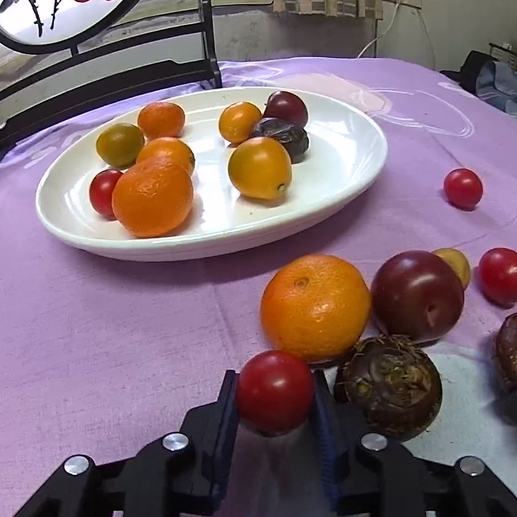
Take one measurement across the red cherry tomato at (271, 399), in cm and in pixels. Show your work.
Real size ≈ 2.8 cm
Edges: (260, 430), (288, 353)
Size in the image = √((288 − 260)² + (430 − 353)²) = 82 px
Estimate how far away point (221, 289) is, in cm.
15.8
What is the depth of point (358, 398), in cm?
10.5
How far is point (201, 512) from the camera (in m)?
0.07
